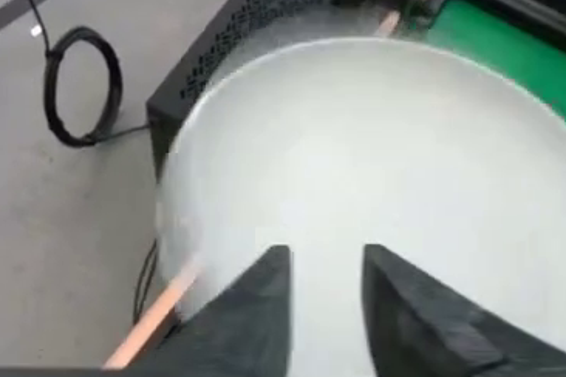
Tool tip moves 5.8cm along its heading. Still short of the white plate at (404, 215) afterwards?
yes
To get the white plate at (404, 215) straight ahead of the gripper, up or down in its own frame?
down
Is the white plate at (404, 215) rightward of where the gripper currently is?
yes
